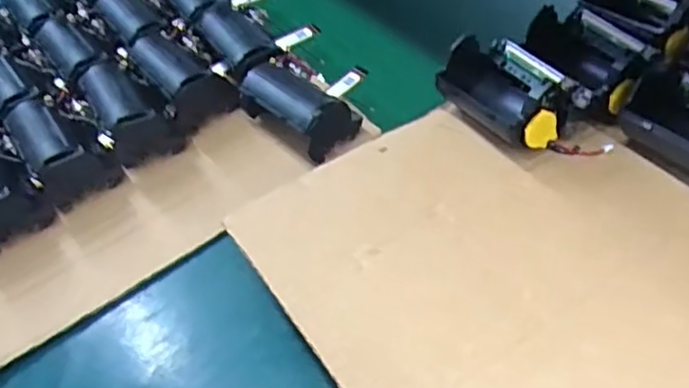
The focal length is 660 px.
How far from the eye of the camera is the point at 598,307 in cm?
29.0

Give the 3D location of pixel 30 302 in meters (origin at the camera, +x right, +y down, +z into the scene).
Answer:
(-0.175, 0.061, 0.366)

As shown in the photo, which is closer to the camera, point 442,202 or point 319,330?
point 319,330

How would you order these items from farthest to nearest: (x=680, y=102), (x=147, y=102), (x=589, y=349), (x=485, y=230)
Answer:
(x=147, y=102) > (x=680, y=102) > (x=485, y=230) > (x=589, y=349)

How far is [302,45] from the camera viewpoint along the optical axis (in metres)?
0.474

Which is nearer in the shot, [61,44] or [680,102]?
[680,102]

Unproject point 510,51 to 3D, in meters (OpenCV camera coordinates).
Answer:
(0.095, -0.081, 0.376)

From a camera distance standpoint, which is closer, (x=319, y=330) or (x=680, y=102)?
(x=319, y=330)

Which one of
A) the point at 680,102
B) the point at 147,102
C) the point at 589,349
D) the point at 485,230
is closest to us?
the point at 589,349

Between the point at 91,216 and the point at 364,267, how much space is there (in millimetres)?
191

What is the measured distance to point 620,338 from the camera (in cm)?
28.0

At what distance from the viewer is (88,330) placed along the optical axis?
357 mm

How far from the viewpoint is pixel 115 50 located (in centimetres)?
47.1

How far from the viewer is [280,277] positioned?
304 millimetres

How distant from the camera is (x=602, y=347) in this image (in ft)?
0.910

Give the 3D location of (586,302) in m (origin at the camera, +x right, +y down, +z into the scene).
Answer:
(0.108, 0.048, 0.292)

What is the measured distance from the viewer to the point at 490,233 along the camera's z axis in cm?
31.9

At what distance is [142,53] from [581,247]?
301mm

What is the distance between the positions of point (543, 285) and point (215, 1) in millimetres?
303

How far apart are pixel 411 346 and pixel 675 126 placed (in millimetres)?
190

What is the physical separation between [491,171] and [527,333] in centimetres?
9.4

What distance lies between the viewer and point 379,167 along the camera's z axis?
353 millimetres

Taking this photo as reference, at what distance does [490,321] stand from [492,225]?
0.053 meters
